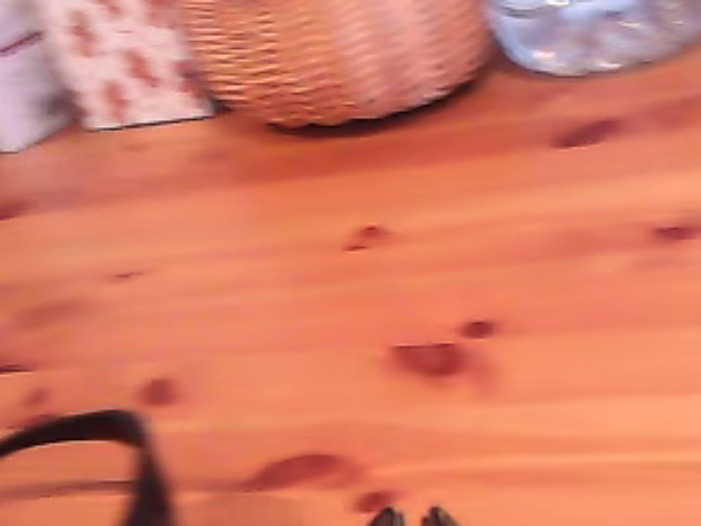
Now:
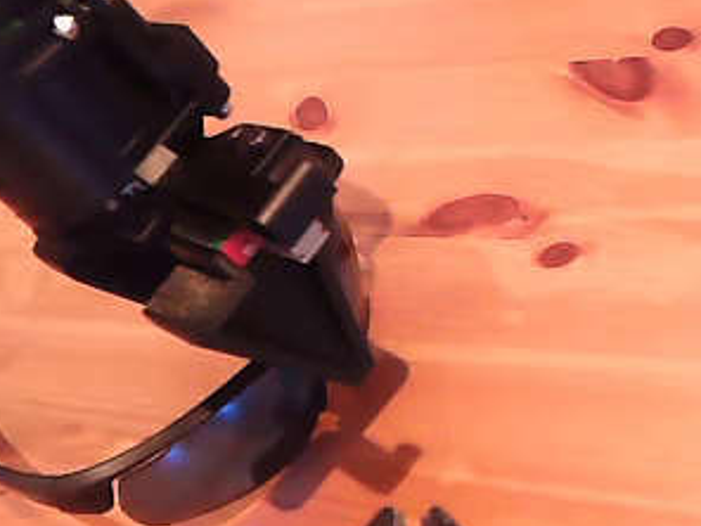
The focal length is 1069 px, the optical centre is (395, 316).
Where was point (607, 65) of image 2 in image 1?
[421, 349]
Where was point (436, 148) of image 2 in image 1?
[270, 417]
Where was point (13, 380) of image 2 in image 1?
out of view
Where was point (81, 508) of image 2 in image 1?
out of view
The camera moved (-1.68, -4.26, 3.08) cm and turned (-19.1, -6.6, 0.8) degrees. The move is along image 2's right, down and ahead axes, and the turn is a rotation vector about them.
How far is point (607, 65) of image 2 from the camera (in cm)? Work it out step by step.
Match in image 1: (421, 349)
Lens distortion: small
Without the rotation = (421, 349) rotated by (19.1, 6.6, -0.8) degrees = (548, -21)
Disparity in y = -21 - 65 = -86 px
Pixels from centre = -21 - 316 = -337 px
Depth = (focal length · move down - pixels from centre · move ahead) / disparity = (1069 · (-4.26) - (-337) · 3.08) / (-86) = (-4553.94 - (-1037.96)) / (-86) = -3515.98 / (-86) = 40.9 cm
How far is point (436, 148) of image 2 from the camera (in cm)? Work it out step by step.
Match in image 1: (270, 417)
Lens distortion: small
Without the rotation = (270, 417) rotated by (19.1, 6.6, -0.8) degrees = (392, 56)
Disparity in y = 56 - 148 = -92 px
Pixels from centre = 56 - 316 = -260 px
Depth = (focal length · move down - pixels from centre · move ahead) / disparity = (1069 · (-4.26) - (-260) · 3.08) / (-92) = (-4553.94 - (-800.8)) / (-92) = -3753.14 / (-92) = 40.8 cm
